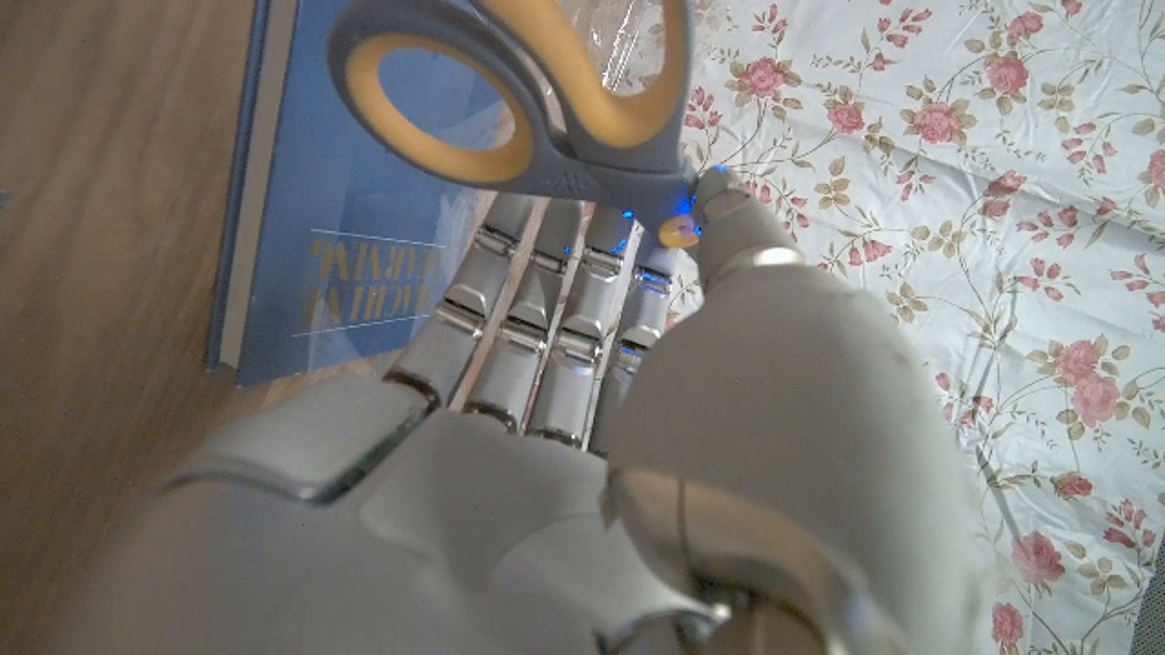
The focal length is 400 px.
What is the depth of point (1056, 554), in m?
0.52
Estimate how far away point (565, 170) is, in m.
0.11
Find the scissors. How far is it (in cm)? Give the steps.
Location: (608, 162)
Edge pixels: (363, 123), (681, 123)
Size in the image = 681 − 363 = 318 px
Actual size ≈ 7.7 cm
Distance from the camera = focal length × actual size ÷ size in the image = 400 × 7.7 ÷ 318 = 9.7 cm
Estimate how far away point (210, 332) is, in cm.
18.6
